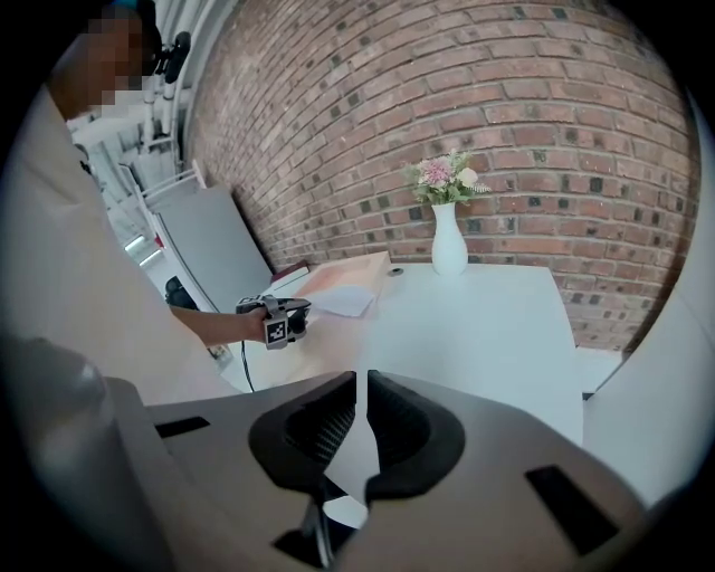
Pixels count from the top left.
Do you think the point at (261, 187) or the point at (377, 296) is closer to the camera?
The point at (377, 296)

how much further is the point at (266, 223) than the point at (499, 379) from the cam
Roughly 0.939 m

Compute the norm of the vector from the paper seen at (341, 301) to the point at (499, 379).
Roughly 0.494 m

Please compute the straight-line distance between the point at (463, 169) and the point at (220, 229).
Roughly 1.517 m

Determine whether the point at (220, 229) or the paper seen at (341, 301) is closer to the camera.
The paper seen at (341, 301)

how far is it the point at (266, 223) to the point at (261, 187)
Roughly 0.292 m

Which is nearest the camera out of the point at (463, 169) and the point at (229, 153)?
The point at (463, 169)

In three-dimensional space, how far apart are the point at (229, 153) and the point at (377, 296)?
Roughly 1.550 m

